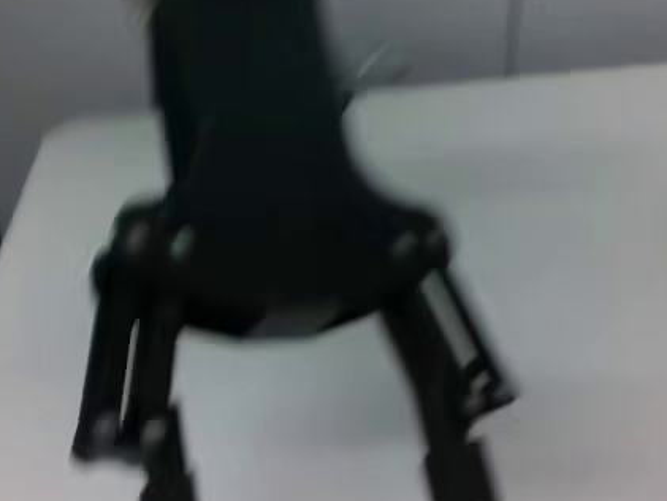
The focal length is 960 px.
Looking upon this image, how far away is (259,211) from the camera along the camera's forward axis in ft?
0.756

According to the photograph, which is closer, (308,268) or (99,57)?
(308,268)

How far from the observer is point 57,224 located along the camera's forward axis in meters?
0.506

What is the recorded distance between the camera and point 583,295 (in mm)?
434

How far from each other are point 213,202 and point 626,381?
0.743 ft

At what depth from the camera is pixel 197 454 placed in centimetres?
37.1

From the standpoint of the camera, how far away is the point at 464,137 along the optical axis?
0.555m

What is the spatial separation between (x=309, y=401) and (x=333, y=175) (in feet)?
0.555

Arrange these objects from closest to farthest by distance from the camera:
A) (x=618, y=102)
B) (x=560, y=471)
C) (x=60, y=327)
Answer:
(x=560, y=471) < (x=60, y=327) < (x=618, y=102)

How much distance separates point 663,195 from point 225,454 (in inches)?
10.41

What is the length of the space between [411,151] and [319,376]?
18.6 cm

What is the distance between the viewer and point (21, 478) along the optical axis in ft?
1.202

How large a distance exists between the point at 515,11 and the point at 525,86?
76 millimetres

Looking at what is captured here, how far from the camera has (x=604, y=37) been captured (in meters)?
0.665

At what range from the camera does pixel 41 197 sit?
53.0cm

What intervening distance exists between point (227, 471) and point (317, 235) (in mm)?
160

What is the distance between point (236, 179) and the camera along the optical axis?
23.2 centimetres

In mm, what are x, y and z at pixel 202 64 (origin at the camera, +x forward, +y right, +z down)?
(241, -33, -47)

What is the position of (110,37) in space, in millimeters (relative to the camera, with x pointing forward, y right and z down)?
(656, -155, -148)

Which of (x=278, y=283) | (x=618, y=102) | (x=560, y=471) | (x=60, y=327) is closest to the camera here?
(x=278, y=283)

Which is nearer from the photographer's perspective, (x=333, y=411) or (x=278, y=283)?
(x=278, y=283)

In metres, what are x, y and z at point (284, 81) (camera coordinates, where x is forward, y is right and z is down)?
(0.245, -0.013, -0.043)

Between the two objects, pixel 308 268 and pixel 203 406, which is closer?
pixel 308 268
